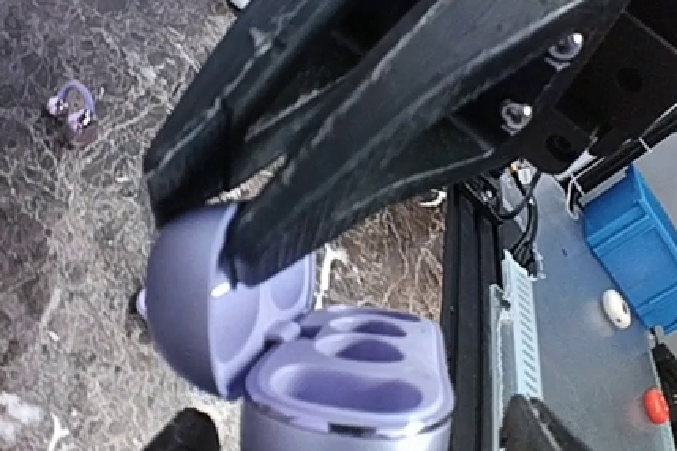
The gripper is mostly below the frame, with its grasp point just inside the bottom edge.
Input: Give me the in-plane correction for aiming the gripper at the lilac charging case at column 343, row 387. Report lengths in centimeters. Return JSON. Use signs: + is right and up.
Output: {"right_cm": -0.3, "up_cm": 3.1}
